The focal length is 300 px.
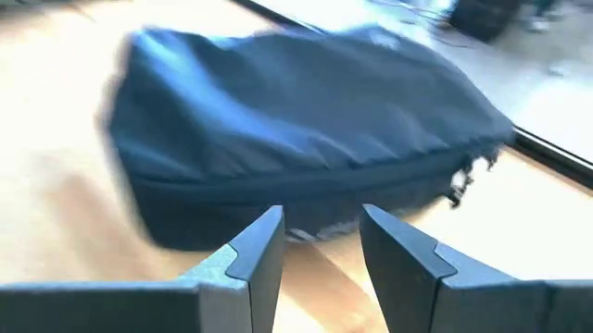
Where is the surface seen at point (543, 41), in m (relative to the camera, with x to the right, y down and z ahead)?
(2.390, -1.227, 2.872)

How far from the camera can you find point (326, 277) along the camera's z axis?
0.230m

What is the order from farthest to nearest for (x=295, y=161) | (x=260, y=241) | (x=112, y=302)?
(x=295, y=161)
(x=260, y=241)
(x=112, y=302)

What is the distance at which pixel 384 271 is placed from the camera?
0.084 meters

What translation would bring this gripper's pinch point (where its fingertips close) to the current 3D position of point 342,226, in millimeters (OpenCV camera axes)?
(22, 24, 107)

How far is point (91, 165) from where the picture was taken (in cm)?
27.6

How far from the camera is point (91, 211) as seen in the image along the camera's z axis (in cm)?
24.5

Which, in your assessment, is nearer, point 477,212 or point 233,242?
point 233,242

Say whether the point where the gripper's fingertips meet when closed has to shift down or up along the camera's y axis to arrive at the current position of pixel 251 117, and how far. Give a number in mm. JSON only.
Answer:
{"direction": "up", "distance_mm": 54}

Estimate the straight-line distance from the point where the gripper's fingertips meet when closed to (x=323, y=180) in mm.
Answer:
82

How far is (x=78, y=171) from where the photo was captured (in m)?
0.270

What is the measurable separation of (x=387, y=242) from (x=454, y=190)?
0.603 feet

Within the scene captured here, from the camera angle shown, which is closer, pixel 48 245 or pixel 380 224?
pixel 380 224

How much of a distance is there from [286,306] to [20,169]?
263 millimetres

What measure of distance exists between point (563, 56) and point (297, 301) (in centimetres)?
364.0

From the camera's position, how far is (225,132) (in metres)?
0.194

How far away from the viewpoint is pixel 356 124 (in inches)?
9.10

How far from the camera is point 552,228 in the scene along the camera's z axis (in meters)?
0.284

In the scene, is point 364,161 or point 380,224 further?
point 364,161

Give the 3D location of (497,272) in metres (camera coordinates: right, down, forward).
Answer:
(0.042, 0.022, 0.061)

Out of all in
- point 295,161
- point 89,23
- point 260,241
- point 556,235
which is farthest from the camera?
point 89,23

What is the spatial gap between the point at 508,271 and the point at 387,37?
9.54 inches

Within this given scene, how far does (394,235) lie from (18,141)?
361 millimetres

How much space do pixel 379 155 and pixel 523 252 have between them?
0.177 metres

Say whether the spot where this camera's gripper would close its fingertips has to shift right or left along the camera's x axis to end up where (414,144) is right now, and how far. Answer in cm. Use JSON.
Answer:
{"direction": "right", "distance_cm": 7.5}

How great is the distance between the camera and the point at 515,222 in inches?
11.15

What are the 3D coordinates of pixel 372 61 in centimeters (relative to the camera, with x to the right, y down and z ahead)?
(6.9, -9.7, 27.4)
